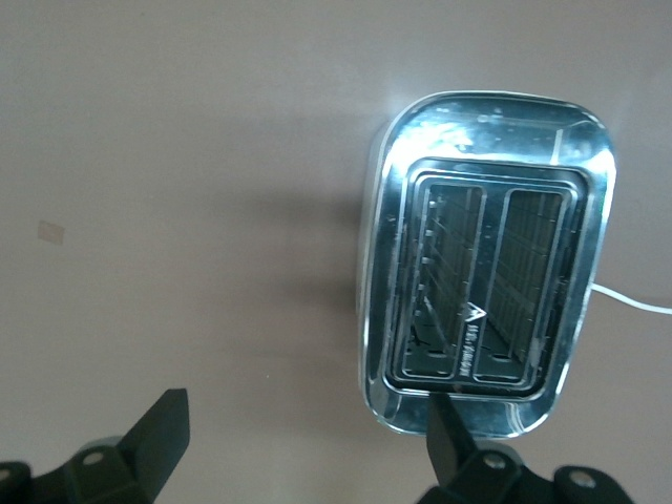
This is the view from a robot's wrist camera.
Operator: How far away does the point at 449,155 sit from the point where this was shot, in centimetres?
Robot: 25.5 centimetres
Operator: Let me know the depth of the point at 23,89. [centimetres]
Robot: 42.3 centimetres
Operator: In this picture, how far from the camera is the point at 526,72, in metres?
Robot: 0.409 metres
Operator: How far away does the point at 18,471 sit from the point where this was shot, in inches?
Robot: 4.8 inches
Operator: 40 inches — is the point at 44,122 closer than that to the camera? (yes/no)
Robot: yes
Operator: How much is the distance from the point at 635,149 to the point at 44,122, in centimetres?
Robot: 62.9 centimetres
